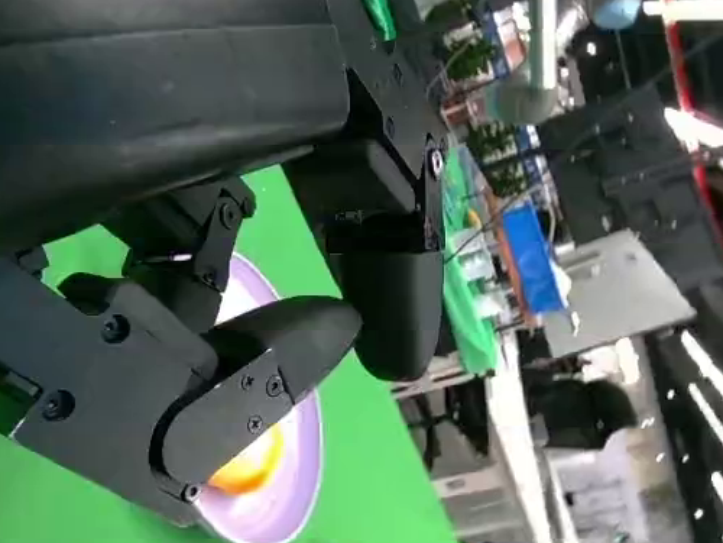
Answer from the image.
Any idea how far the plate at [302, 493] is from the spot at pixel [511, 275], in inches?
35.0 inches

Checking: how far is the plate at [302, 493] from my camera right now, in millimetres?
392 millimetres

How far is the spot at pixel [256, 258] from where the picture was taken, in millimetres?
483 millimetres

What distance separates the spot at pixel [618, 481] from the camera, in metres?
3.630 metres

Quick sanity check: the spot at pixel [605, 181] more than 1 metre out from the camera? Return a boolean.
True

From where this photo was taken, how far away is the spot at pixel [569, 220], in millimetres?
2479 millimetres

